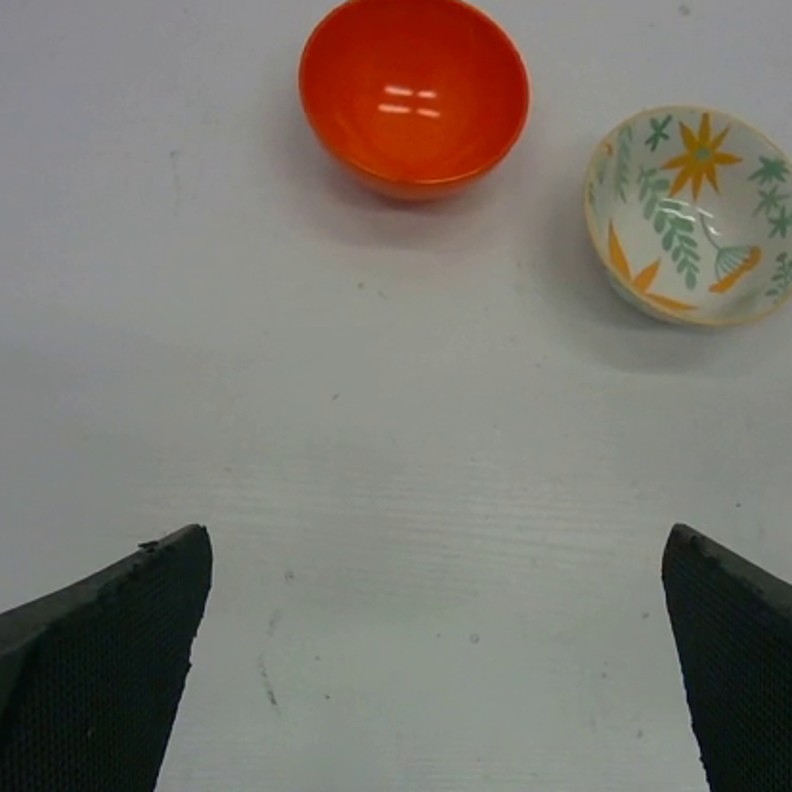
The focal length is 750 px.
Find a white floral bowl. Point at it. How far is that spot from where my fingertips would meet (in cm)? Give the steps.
Where the fingertips would meet: pixel (428, 579), depth ≈ 14.8 cm
White floral bowl: pixel (699, 213), depth ≈ 41.7 cm
Forward = object depth − fingertip depth = 41.7 − 14.8 = 26.9 cm
Right of the fingertips ≈ 13.7 cm
Down from the fingertips ≈ -16.1 cm
Straight-line distance = √(forward² + right² + down²) = √(26.9² + 13.7² + (-16.1)²) = 34.2 cm
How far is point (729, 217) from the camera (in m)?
0.41
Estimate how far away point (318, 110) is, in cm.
36.4
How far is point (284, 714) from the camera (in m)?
0.34
